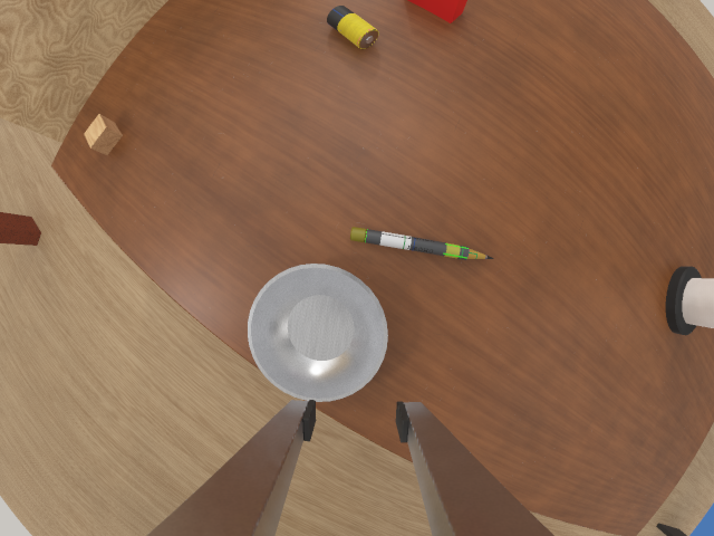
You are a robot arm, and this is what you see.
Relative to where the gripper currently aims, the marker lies 4.6 cm right and 7.5 cm up.
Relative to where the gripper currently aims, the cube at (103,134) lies 27.3 cm left and 19.9 cm up.
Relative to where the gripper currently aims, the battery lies 0.4 cm left and 28.2 cm up.
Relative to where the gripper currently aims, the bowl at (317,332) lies 3.3 cm left and 0.3 cm up.
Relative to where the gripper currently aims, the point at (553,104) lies 21.0 cm right and 23.0 cm up.
